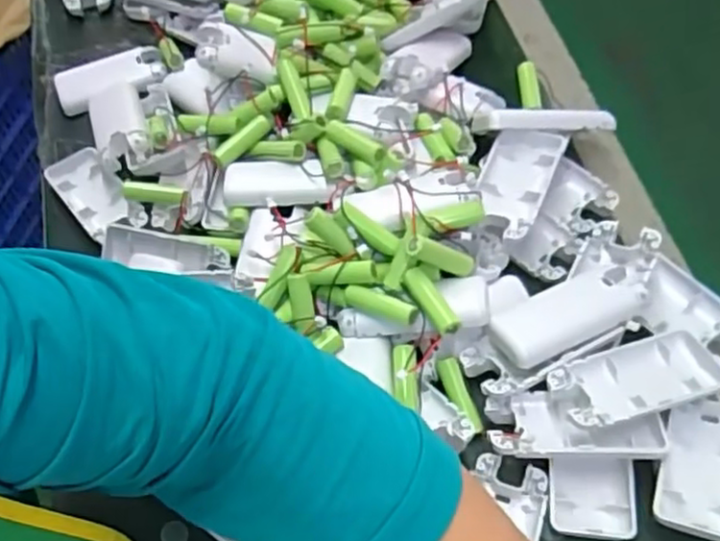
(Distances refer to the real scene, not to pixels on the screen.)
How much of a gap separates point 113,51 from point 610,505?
54.6 centimetres

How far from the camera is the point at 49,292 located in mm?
260

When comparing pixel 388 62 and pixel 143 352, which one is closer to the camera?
pixel 143 352

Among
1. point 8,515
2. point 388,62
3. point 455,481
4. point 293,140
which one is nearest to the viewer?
point 8,515

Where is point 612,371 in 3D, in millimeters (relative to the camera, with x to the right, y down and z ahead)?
(149, 62, 428)

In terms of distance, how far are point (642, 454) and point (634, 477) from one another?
0.85 inches

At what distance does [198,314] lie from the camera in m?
0.297

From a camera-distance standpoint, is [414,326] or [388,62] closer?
[414,326]

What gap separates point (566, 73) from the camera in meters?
0.619

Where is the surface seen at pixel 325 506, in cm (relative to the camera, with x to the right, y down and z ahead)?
(-1.5, 10.5, 29.6)

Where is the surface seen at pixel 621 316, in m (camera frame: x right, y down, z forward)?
(0.155, 0.030, 0.434)

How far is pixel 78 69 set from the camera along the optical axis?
615 millimetres

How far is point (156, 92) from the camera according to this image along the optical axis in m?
0.598

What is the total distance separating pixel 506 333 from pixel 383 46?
0.914 ft

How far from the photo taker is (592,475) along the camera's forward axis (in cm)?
41.9

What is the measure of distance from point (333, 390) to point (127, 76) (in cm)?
41.3

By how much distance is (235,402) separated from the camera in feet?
0.931

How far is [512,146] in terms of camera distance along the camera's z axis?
0.520 metres

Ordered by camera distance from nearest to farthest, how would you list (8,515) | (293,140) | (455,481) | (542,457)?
(8,515), (455,481), (542,457), (293,140)

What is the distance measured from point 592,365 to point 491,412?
6.5cm

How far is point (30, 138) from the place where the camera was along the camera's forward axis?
1.342 metres

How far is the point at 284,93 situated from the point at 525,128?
0.182m

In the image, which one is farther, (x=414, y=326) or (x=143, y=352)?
(x=414, y=326)
